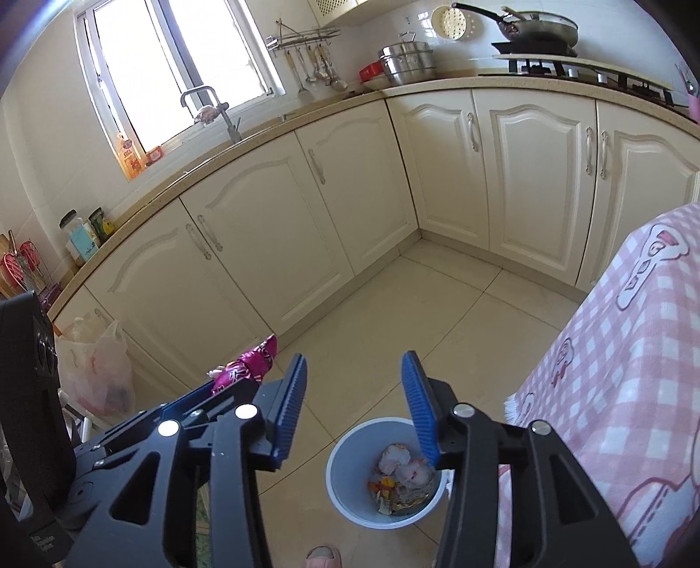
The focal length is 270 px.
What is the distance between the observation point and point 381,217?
1148 millimetres

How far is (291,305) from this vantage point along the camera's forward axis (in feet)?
3.438

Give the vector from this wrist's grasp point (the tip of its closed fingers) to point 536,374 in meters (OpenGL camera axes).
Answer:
(0.253, -0.077, -0.169)

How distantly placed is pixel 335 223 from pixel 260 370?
0.905 metres

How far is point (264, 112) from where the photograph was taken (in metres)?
1.137

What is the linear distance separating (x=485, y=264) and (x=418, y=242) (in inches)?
15.15

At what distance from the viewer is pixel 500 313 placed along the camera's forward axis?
89.4 centimetres

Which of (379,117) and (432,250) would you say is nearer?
(379,117)

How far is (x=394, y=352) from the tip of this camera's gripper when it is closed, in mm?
844

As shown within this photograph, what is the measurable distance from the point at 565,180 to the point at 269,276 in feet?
3.422

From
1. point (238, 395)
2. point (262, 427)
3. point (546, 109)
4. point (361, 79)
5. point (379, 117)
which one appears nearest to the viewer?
point (262, 427)

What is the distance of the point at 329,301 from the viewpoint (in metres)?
1.164

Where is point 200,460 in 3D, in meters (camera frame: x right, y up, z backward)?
(-0.048, -0.052, -0.062)

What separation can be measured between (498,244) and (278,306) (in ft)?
2.996

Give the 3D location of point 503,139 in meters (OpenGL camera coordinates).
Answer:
(0.476, 0.486, -0.655)

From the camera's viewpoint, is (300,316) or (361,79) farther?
(361,79)

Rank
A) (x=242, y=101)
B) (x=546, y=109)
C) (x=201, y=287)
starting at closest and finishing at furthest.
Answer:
1. (x=546, y=109)
2. (x=201, y=287)
3. (x=242, y=101)

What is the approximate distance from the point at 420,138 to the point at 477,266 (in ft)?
1.974

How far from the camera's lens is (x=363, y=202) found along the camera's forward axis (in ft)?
3.462

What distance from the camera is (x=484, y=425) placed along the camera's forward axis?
0.222 feet

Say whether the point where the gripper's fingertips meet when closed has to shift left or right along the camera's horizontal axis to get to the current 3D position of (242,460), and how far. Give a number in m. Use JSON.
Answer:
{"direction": "left", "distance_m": 0.029}

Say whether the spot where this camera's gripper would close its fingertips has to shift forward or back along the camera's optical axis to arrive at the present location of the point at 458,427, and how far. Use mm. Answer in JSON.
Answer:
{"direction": "back", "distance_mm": 58}

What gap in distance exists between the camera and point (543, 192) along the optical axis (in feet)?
2.176

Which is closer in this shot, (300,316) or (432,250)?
(300,316)

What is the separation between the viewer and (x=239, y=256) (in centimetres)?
83.5

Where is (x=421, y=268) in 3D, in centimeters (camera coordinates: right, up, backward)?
(31.5, 11.1, -121.0)

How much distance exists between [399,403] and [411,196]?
91.3cm
